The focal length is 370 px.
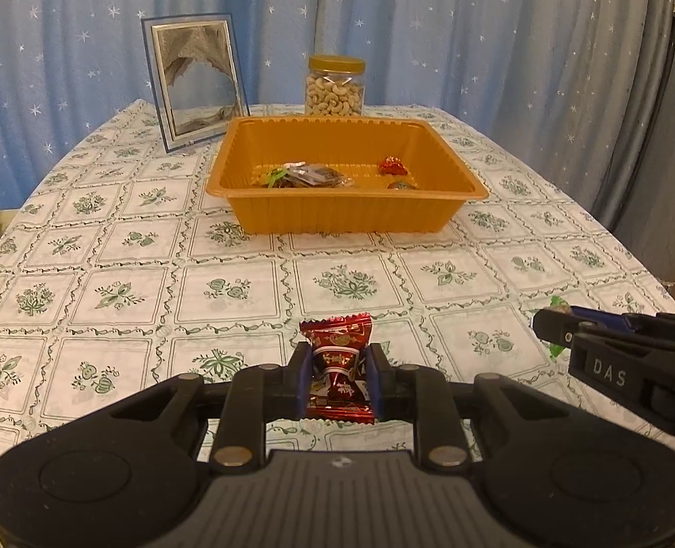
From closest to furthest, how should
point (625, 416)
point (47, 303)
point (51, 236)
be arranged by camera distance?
point (625, 416) → point (47, 303) → point (51, 236)

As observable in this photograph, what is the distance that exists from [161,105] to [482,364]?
524 mm

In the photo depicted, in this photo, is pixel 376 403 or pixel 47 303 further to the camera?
pixel 47 303

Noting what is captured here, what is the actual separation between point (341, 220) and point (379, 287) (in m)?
0.084

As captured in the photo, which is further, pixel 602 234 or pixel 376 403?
pixel 602 234

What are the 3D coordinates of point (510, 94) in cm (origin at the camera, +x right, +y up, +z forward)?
(51.1, 52.7, 90.1)

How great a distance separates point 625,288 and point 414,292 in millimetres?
268

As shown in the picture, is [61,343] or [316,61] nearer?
[61,343]

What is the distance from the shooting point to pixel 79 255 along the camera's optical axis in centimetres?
31.3

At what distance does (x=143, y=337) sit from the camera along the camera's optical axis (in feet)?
0.817

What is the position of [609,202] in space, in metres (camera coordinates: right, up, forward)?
(1.070, 0.271, 1.125)

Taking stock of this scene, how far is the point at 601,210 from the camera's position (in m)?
1.176

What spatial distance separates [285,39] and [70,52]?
53.9 cm

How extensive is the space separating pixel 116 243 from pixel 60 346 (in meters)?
0.139

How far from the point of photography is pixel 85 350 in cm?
23.0

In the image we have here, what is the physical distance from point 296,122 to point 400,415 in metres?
0.438

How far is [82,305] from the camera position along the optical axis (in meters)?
0.262

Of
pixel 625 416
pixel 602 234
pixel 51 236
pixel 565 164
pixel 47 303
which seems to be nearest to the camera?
pixel 625 416

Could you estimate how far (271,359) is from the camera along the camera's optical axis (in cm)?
24.9

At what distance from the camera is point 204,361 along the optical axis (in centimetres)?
24.1

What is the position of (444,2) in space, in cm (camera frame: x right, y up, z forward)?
(25.7, 64.8, 67.2)

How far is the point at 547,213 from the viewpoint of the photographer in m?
0.448

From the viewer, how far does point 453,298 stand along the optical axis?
30.7 cm
